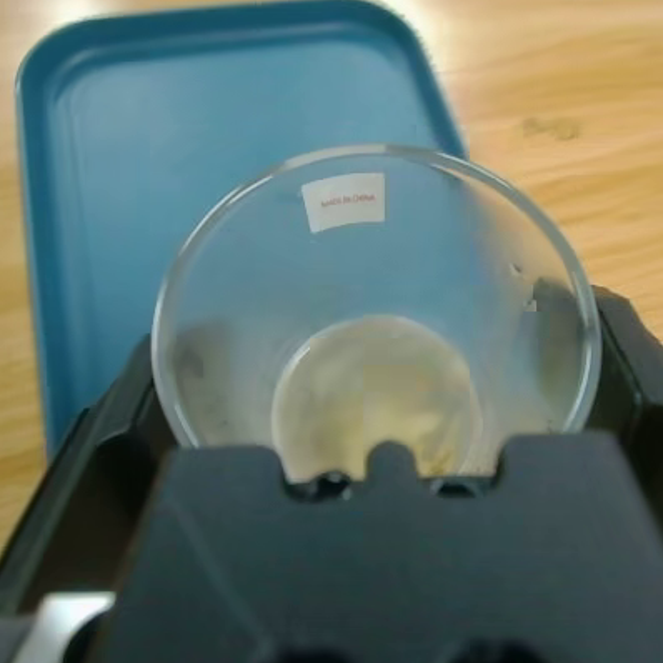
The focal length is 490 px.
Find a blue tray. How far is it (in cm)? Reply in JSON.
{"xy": [150, 112], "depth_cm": 20.8}
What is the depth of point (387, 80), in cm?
22.9
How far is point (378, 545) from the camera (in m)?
0.048
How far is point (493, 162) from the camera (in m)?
0.225
